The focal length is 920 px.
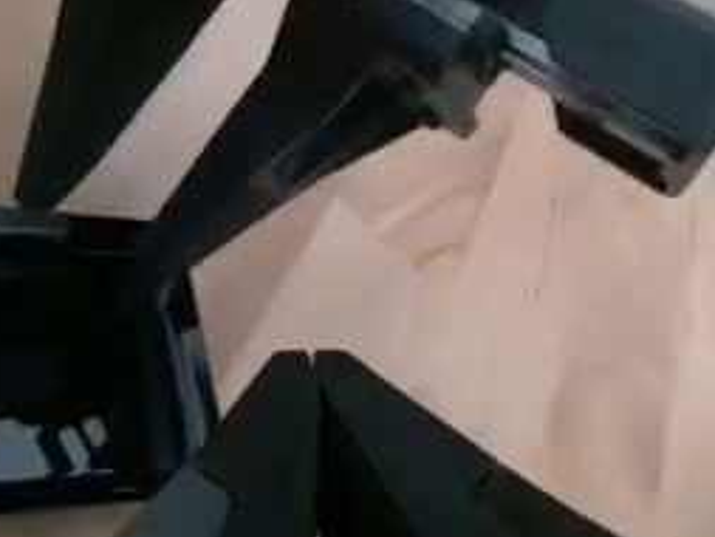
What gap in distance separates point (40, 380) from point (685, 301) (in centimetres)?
27.2

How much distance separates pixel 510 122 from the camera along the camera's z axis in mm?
354

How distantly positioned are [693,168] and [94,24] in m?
0.115

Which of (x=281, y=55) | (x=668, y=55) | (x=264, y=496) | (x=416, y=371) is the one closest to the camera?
(x=264, y=496)

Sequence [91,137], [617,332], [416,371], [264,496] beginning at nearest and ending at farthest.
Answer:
[264,496] < [91,137] < [416,371] < [617,332]

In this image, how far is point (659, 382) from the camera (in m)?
0.333

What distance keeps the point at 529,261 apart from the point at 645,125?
0.179 m

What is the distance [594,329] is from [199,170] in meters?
0.188

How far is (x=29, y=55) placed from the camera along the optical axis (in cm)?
22.3

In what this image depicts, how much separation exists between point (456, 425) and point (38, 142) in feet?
0.450

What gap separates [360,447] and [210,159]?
4.14 inches

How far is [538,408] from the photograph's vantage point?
0.933 ft

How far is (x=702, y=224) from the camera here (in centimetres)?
41.4

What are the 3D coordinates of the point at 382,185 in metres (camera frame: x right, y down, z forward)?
(0.007, -0.026, 0.288)

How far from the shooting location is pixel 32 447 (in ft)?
0.551

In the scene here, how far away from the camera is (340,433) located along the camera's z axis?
0.086m

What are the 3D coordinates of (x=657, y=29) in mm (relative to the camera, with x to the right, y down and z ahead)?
(43, -35, 140)

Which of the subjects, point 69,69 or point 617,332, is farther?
point 617,332

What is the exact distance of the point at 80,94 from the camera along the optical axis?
0.186 m

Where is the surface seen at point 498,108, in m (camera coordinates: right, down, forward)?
(0.051, -0.060, 0.353)

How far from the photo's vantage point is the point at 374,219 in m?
0.277
